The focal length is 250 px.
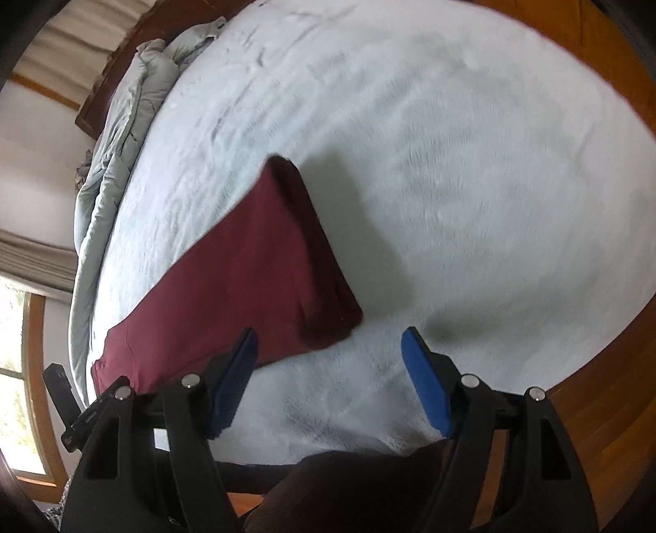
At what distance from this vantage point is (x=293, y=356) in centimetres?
17.4

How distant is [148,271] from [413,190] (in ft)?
1.534

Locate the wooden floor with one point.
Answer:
(594, 389)

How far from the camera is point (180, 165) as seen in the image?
414 millimetres

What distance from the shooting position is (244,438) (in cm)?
19.7

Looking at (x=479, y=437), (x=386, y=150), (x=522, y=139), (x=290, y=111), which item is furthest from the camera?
(x=290, y=111)

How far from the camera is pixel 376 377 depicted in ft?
0.466

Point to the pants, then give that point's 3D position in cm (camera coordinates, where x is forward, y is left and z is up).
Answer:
(253, 267), at (19.6, 5.9, 0.4)

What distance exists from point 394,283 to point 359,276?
2.3 centimetres

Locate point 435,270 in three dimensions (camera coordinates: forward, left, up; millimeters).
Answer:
(133, -61, 1)

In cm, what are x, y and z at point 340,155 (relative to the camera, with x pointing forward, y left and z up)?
(18.1, -1.1, 9.1)

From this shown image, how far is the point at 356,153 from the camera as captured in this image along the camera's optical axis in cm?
17.3

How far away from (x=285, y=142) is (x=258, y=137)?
57mm

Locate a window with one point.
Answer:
(17, 369)

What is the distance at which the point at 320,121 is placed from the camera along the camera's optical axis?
0.201 metres

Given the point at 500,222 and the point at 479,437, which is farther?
the point at 500,222

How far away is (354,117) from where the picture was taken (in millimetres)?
181

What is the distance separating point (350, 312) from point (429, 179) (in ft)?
0.321

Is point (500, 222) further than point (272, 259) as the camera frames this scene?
No

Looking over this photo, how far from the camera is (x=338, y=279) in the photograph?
16.1cm
